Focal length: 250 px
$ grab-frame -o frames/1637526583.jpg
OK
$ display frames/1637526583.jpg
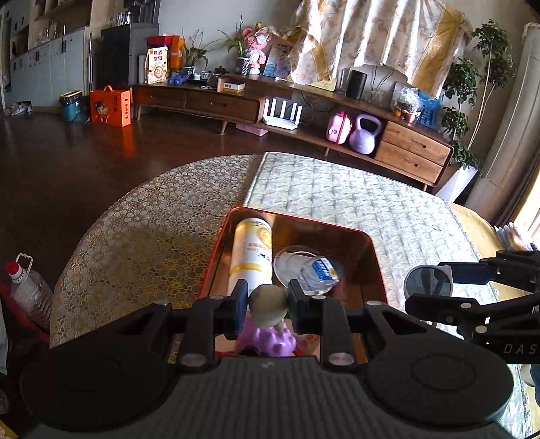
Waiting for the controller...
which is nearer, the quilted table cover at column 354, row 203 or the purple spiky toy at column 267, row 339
It looks like the purple spiky toy is nearer.
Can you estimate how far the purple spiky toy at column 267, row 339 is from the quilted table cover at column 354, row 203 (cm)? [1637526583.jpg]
Roughly 36.0 centimeters.
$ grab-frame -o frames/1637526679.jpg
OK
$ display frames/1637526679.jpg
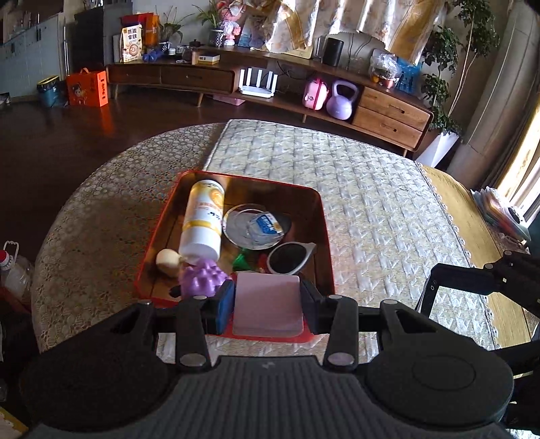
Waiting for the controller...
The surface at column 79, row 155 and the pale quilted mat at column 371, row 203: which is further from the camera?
The surface at column 79, row 155 lies farther out.
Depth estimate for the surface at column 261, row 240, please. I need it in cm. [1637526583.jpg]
Close to 28.0 centimeters.
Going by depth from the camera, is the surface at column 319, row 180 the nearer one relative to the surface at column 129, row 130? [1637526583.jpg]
Yes
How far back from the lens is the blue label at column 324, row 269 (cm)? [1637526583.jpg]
Maybe 26.6 centimeters.
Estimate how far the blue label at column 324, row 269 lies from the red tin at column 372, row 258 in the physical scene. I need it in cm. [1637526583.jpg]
About 6.8 centimeters apart.
